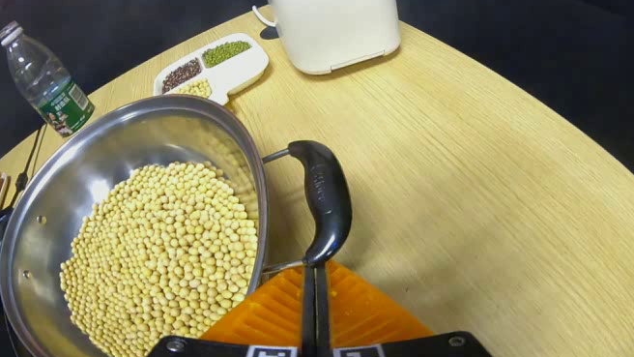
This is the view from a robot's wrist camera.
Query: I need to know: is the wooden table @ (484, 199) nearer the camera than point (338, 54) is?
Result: yes
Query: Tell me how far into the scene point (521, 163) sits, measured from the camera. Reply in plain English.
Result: Roughly 181 millimeters.
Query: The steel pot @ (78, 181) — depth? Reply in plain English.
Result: About 243 millimeters from the camera.
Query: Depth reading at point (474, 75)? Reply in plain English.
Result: 243 millimeters.
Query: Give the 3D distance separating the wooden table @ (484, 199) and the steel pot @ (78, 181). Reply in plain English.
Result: approx 349 millimeters
